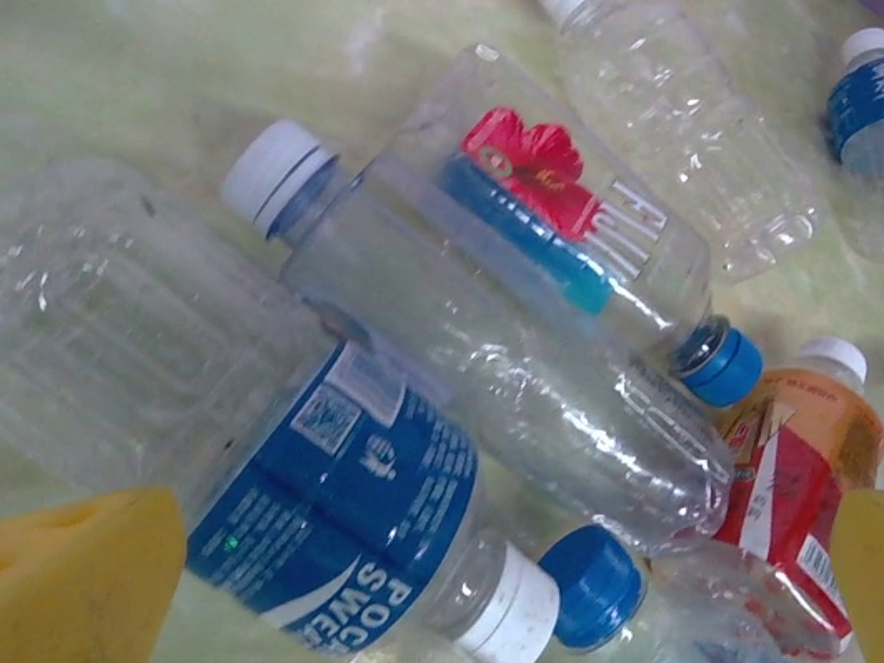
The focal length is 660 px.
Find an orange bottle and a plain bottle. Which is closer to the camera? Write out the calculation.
Orange bottle: pixel (806, 437), depth ≈ 23.3 cm
Plain bottle: pixel (648, 82), depth ≈ 28.0 cm
Comparison: 23.3 < 28.0
Answer: orange bottle
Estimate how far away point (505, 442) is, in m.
0.192
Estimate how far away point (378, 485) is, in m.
0.140
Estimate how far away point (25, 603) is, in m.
0.063
